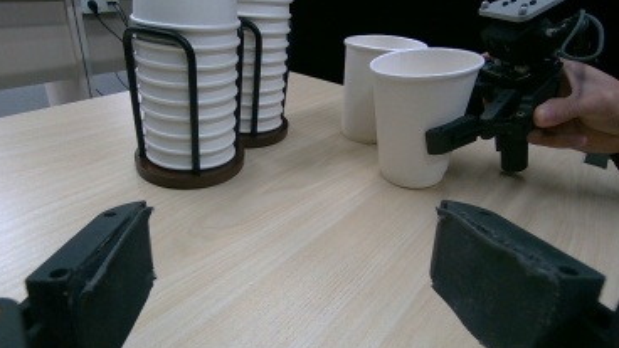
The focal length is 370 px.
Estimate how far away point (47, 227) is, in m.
0.27
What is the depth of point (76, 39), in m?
1.32
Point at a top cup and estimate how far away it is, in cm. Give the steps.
Location: (165, 9)
Edge pixels: (133, 9), (236, 9)
Span in the image = 236 - 133 = 103 px
True span: about 7.7 cm
Depth = focal length * true span / span in the image = 370 * 7.7 / 103 = 27.7 cm
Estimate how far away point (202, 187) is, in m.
0.33
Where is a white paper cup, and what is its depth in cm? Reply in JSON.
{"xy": [423, 84], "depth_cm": 29.1}
